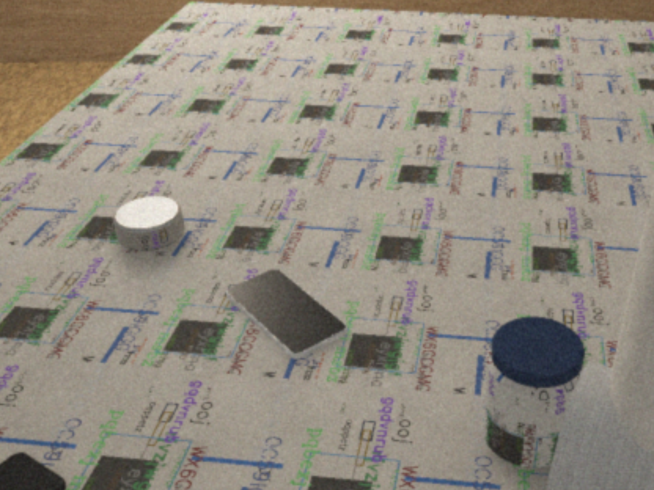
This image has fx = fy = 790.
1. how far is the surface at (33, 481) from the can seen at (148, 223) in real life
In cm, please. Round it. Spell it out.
Thirty-eight centimetres.
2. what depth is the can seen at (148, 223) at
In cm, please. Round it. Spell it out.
One hundred three centimetres.
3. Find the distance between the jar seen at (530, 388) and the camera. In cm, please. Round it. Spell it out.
Sixty-five centimetres.
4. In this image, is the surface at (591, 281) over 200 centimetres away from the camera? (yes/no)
No.
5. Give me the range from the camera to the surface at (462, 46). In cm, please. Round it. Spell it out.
One hundred sixty-one centimetres.
